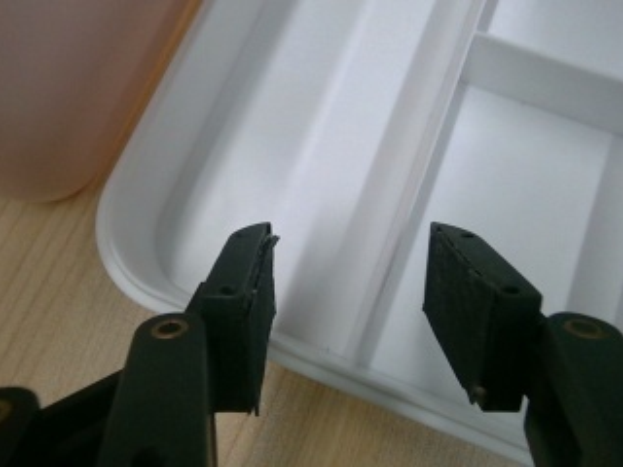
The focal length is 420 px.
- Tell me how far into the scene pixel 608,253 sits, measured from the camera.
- Roughly 0.140m from the viewpoint.
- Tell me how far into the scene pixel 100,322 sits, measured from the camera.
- Roughly 0.135m from the viewpoint.
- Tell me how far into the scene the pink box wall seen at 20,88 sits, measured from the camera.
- Roughly 0.099m from the viewpoint.
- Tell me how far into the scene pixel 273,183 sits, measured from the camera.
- Roughly 0.144m from the viewpoint.
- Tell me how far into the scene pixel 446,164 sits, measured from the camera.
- Roughly 0.146m from the viewpoint.
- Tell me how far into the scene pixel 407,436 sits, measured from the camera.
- Roughly 0.128m from the viewpoint.
